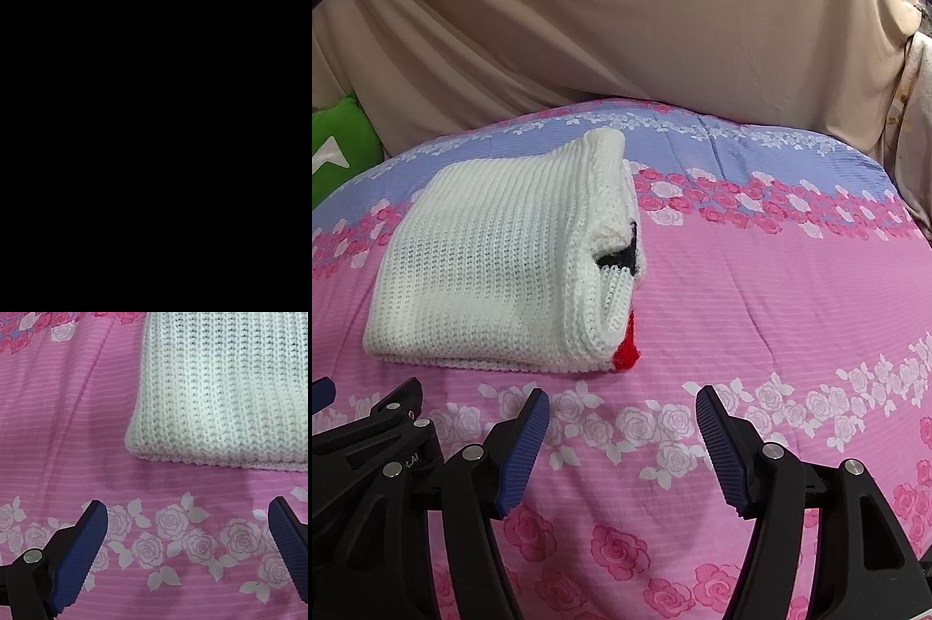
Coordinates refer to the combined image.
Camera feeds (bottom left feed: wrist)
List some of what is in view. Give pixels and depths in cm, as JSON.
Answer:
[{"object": "cream knitted garment", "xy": [281, 362], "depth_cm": 13.6}]

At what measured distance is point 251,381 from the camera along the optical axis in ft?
0.457

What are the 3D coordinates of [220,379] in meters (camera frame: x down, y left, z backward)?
(-0.050, -0.038, -0.144)

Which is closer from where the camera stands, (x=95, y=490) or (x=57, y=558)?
(x=57, y=558)

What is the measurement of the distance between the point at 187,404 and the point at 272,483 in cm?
7.7

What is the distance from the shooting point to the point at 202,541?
160 mm

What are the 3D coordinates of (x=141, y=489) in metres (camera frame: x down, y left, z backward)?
(0.016, 0.008, -0.179)

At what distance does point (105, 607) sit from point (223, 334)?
191 millimetres

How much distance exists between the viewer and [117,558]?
0.169 metres

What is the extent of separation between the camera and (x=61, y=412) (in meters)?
0.208

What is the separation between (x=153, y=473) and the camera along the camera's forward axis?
180 mm

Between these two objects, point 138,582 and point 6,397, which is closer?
point 138,582

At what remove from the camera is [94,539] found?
4.20 inches

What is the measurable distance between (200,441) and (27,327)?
284 millimetres

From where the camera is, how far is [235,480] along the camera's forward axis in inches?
6.51

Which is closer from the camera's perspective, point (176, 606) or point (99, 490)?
point (176, 606)

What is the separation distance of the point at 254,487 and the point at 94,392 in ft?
0.476

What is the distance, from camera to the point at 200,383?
0.145 m
